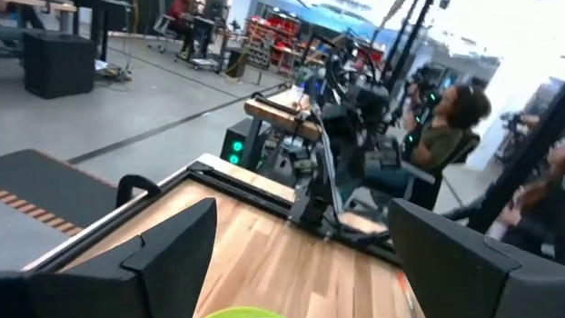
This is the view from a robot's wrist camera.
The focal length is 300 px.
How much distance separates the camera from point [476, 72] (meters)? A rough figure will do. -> 4.65 meters.
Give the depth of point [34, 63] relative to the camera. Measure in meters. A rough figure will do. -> 2.93 meters.
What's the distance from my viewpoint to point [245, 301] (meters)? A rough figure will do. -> 0.54 meters.
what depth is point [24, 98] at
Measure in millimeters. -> 2895 millimeters.
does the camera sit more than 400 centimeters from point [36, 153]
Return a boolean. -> False
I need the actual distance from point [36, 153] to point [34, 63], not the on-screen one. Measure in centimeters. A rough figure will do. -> 136 centimeters.
